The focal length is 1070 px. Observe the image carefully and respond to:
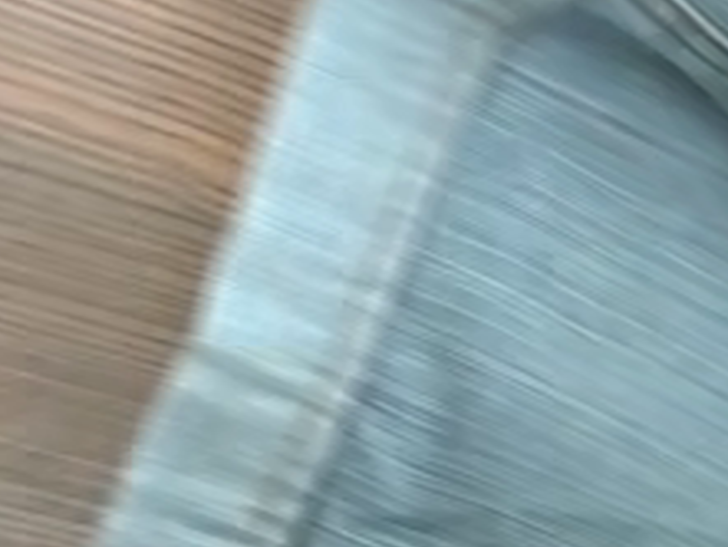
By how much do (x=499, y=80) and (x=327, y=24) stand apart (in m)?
0.04

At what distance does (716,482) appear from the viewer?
0.22 meters

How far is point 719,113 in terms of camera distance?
8.34 inches

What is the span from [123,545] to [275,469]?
1.40 inches

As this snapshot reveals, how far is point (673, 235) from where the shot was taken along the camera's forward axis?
0.21 metres

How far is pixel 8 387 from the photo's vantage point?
0.23 m

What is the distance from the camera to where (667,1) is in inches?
8.28

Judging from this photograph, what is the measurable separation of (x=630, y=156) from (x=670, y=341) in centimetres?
4.0

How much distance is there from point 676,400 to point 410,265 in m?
0.06

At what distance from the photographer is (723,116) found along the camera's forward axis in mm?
212

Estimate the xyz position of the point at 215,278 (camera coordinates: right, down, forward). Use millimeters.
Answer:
(-29, 1, 225)

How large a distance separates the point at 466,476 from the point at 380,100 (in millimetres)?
80

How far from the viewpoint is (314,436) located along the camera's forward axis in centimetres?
22.7

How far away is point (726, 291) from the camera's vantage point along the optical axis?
21.6 cm

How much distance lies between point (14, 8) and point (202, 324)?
0.231 feet

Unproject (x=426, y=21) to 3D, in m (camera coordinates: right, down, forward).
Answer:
(0.013, -0.050, 0.215)

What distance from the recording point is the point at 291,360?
0.23 metres

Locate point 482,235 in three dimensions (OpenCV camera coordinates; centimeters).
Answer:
(2.5, -0.8, 21.9)
